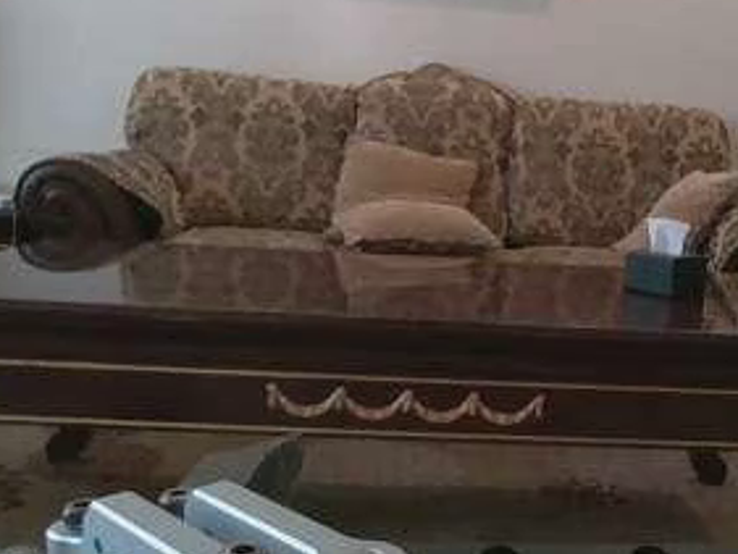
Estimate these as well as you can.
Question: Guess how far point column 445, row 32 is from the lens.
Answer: around 3.69 m

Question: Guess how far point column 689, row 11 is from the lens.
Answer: around 3.63 m

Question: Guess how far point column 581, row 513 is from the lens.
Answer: around 2.24 m

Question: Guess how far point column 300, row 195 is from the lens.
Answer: around 3.43 m

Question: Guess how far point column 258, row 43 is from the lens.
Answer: around 3.72 m

